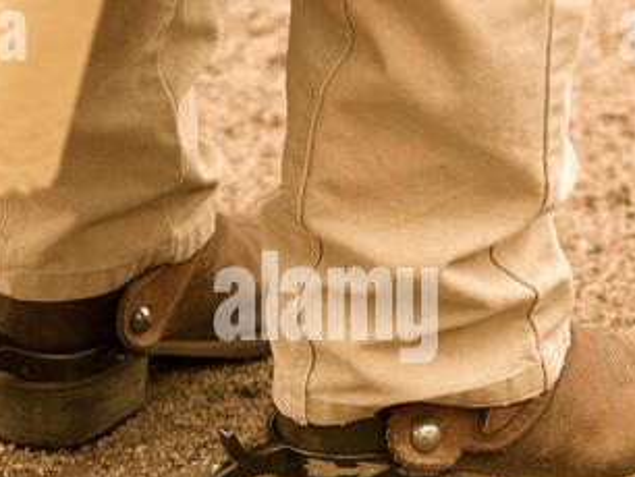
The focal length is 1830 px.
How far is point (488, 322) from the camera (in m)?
1.032
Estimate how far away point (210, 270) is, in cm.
125.2
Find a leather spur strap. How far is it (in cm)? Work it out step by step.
Pixel: (455, 432)
Opposite edges: (389, 446), (548, 405)
Apparent size = sqrt((548 - 389)**2 + (446 - 405)**2) = 164 px
True size ~ 9.7 cm
Depth = focal length * true size / apparent size = 1830 * 9.7 / 164 = 108.2 cm
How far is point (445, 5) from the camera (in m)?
0.920
